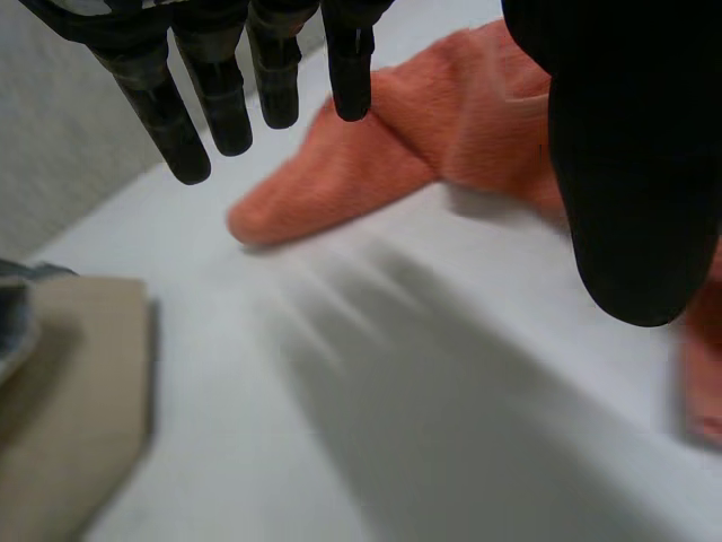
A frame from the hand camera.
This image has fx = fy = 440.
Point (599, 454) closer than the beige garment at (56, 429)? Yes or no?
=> Yes
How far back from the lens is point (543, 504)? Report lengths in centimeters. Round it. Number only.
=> 14
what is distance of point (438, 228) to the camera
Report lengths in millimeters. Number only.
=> 258
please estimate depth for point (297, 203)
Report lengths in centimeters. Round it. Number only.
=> 29
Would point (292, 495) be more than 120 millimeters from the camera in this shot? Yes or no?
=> Yes
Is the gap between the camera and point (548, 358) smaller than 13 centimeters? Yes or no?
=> No
